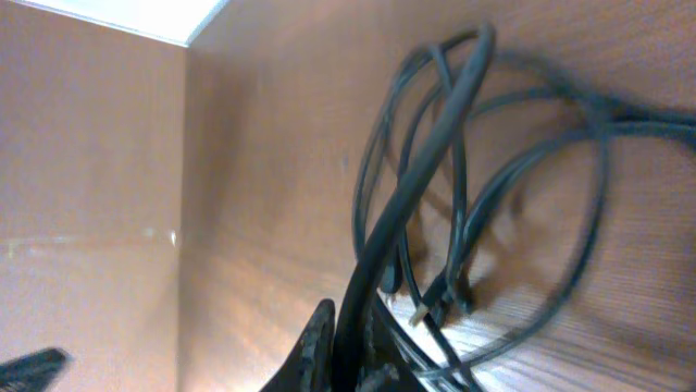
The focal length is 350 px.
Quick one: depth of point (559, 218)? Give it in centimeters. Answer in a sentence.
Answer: It's about 17.4 centimetres away.
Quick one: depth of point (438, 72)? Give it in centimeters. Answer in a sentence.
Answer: It's about 23.3 centimetres away.
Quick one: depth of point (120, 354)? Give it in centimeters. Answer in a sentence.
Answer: It's about 68.9 centimetres away.
